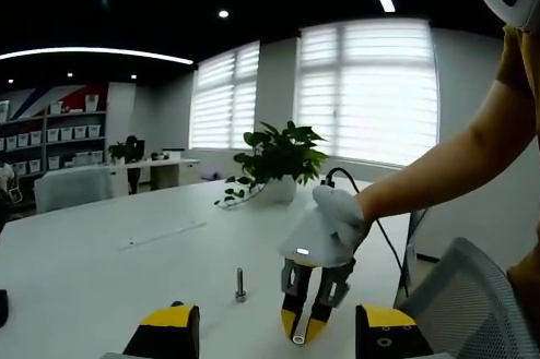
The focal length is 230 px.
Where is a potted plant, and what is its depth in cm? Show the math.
Position in the image: (284, 157)
Edges: (239, 162), (323, 161)
Size in pixels = √((323 - 239)² + (162 - 161)²) = 84 px
Physical size ≈ 37.2 cm
Distance = focal length · physical size / size in pixels = 230 · 37.2 / 84 = 101.9 cm
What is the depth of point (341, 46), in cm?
215.3
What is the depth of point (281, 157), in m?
0.994
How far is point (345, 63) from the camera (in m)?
2.180
